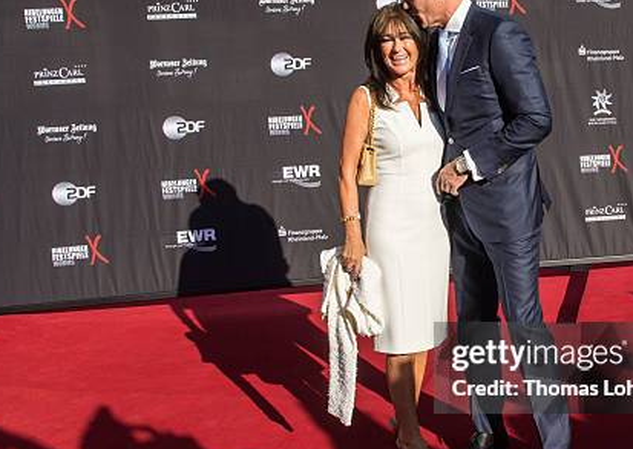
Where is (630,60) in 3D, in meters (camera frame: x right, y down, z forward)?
(2.38, -1.24, 6.21)

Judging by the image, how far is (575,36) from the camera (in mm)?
6139

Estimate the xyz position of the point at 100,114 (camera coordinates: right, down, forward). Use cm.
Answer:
(-153, -78, 595)

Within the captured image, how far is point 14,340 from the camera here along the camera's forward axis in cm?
530

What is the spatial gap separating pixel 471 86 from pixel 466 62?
0.26 feet

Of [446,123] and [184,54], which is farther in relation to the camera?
[184,54]

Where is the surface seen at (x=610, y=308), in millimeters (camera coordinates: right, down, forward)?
(1863, 533, 5127)

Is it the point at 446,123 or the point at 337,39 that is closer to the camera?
the point at 446,123

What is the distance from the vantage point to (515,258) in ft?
8.90

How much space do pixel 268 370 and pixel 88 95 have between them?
105 inches

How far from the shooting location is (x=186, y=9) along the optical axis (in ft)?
19.5

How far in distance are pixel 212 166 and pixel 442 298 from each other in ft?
10.8

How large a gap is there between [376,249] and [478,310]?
0.45 metres

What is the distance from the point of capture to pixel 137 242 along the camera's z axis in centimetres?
606

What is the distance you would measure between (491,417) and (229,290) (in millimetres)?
3334

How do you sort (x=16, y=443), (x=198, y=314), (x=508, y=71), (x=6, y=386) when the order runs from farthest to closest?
(x=198, y=314) > (x=6, y=386) > (x=16, y=443) > (x=508, y=71)

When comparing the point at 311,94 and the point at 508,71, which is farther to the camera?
the point at 311,94

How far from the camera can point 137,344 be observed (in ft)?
16.5

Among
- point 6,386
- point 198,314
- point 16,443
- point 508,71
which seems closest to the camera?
point 508,71

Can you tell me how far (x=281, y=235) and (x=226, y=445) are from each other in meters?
2.89

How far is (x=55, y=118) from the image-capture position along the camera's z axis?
5921 millimetres

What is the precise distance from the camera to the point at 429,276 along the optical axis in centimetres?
302

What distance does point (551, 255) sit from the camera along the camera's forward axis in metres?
6.27
